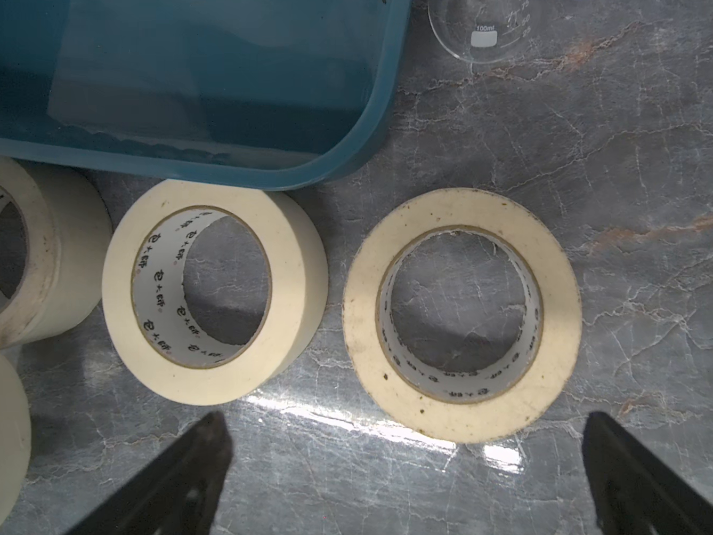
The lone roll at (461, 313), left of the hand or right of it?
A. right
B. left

A. right

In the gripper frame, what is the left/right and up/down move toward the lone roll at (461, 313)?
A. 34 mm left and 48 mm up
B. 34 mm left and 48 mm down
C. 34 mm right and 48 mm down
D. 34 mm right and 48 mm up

C. 34 mm right and 48 mm down

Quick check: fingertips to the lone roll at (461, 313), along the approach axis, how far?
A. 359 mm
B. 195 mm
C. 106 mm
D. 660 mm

C. 106 mm

